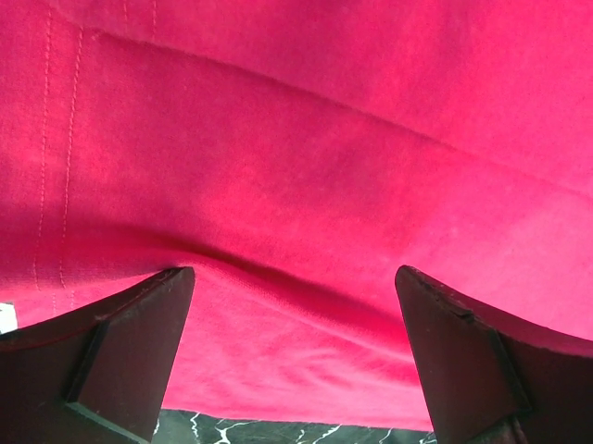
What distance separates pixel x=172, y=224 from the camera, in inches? About 5.3 in from the camera.
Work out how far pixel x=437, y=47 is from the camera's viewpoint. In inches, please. Depth: 4.4 in.
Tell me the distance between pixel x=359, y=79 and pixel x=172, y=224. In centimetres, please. Roughly 8.2 cm.
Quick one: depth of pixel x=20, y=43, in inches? About 3.7 in.
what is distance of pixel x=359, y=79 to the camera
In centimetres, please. The camera is 11.3 cm from pixel x=359, y=79.
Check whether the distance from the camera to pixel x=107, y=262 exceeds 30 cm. Nope
